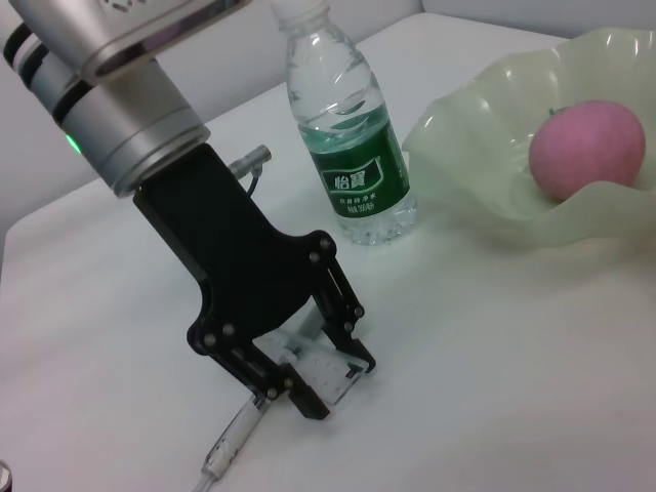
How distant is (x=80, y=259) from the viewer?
602 mm

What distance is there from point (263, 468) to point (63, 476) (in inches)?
5.31

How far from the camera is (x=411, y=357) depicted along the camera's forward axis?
0.347 meters

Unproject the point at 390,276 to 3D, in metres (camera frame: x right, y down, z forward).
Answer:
(0.036, 0.019, 0.411)

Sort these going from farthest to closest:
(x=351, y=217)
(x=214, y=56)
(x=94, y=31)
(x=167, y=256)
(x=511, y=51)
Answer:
(x=214, y=56) > (x=511, y=51) > (x=167, y=256) > (x=351, y=217) > (x=94, y=31)

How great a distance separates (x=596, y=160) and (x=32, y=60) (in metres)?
0.295

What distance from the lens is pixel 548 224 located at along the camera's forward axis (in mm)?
332

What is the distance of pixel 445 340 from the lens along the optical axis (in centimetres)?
34.8

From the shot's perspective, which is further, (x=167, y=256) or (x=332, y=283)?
(x=167, y=256)

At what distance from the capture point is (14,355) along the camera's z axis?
503 millimetres

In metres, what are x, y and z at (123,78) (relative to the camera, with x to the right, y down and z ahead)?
(-0.086, -0.069, 0.255)

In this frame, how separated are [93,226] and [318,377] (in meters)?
0.401

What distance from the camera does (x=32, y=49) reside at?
9.88 inches

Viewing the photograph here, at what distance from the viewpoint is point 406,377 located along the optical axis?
0.336 meters

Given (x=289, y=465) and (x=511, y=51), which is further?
(x=511, y=51)

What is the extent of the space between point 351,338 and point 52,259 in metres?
0.407

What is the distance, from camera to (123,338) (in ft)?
1.526

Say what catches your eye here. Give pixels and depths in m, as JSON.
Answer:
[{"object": "ruler", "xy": [327, 370], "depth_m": 0.354}]
